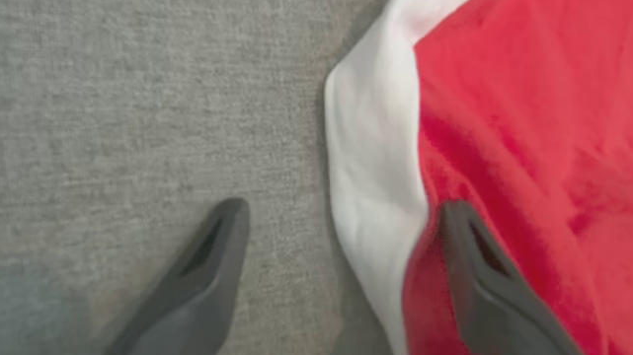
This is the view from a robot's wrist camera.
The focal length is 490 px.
Camera distance of the spot at pixel [97, 1]? (in meters) Round it. 0.10
Give the depth of the spot at pixel [185, 331] relative to the camera. (in meters) Round it. 0.07
Which is closer to the camera if you compare the spot at pixel [176, 272] and the spot at pixel [630, 216]? spot at pixel [176, 272]
Tell which is farther away: the spot at pixel [490, 313] or the spot at pixel [403, 44]. spot at pixel [403, 44]
For this image, determine the depth of the spot at pixel [50, 178]. (in meters) Round it. 0.09
Give an estimate of the distance between the spot at pixel [403, 44] and the spot at pixel [97, 1]. (in meters) Round it. 0.06
